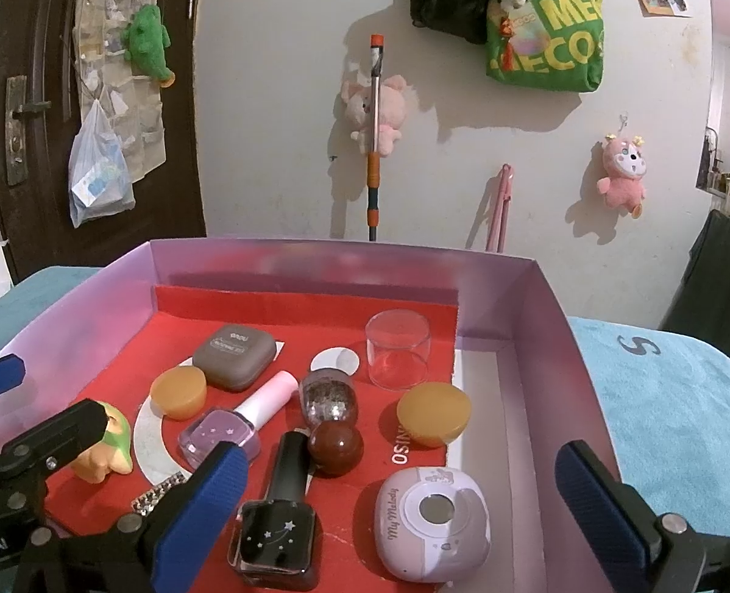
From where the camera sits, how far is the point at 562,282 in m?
1.150

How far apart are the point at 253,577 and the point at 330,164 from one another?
117.8 cm

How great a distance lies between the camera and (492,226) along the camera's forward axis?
1.102 m

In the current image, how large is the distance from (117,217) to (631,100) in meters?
1.563

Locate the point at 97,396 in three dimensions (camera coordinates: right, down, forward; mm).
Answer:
(-194, 64, 211)

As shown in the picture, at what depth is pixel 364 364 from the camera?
23.8cm

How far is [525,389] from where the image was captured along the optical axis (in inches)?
8.26

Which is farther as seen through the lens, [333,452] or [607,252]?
[607,252]

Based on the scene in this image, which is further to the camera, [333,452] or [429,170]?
[429,170]

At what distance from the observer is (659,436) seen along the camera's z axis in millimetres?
169

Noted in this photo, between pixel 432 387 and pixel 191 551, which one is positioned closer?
pixel 191 551

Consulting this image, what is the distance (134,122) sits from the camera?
84.5cm

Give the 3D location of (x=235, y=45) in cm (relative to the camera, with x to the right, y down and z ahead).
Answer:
(-45.5, -86.1, 100.8)

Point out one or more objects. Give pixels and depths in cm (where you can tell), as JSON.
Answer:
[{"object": "green-hooded figurine", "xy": [104, 451], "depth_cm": 14.4}, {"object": "lilac polish bottle", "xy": [229, 426], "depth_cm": 17.1}, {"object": "clear cup", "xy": [398, 350]}, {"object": "brown ball", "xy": [336, 448], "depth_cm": 15.9}, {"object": "glitter jar", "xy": [329, 399], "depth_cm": 18.1}, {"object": "black polish bottle", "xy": [281, 518], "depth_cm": 12.5}]

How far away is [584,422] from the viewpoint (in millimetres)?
120

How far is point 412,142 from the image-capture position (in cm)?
106.3

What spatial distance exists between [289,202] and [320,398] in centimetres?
116.0

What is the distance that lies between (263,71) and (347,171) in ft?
1.518
